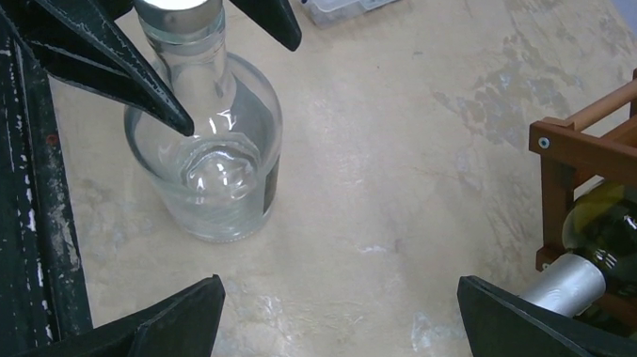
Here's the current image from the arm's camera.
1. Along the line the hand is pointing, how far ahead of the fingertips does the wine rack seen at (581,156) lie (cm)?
10.4 cm
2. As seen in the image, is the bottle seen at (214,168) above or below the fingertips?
above
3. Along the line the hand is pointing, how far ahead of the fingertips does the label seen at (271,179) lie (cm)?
12.9 cm
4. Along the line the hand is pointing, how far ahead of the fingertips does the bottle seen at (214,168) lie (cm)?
9.9 cm
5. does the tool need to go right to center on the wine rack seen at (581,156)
yes
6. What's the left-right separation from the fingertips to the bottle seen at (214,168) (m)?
0.074 m left
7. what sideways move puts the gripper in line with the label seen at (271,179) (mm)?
48 mm left
